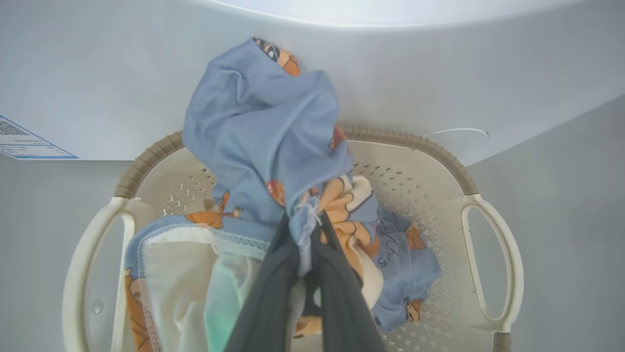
how far away is the basket at pixel (x=409, y=141) from the camera in this shot
Tell me briefly.
Around 21.7 cm.
At what distance from the camera does the point at (x=571, y=53) appear? Tell me briefly.
It's about 13.3 cm away.
Quick one: the point at (x=99, y=202) nearer the lens than the point at (x=168, y=65)? Answer yes or no.
No.
Tell me which of the point at (x=390, y=260) and the point at (x=132, y=67) sits nearer to the lens. Tell me briefly.
It looks like the point at (x=132, y=67) is nearer.
Estimate how far the point at (x=99, y=202) lies from the basket at pixel (x=409, y=141) in the physical scene. Tell me briefly.
About 34.9 cm, straight-line.
please estimate depth for the point at (x=80, y=78)
Tell me briefly.
13.5 cm.
Estimate, in the real 3D scene, the distance from the point at (x=390, y=260) to the point at (x=571, y=53). Tell me briefly.
Approximately 19.4 cm.
Distance of the point at (x=509, y=23) from the lens? Tell me briefly.
About 11.7 cm from the camera.
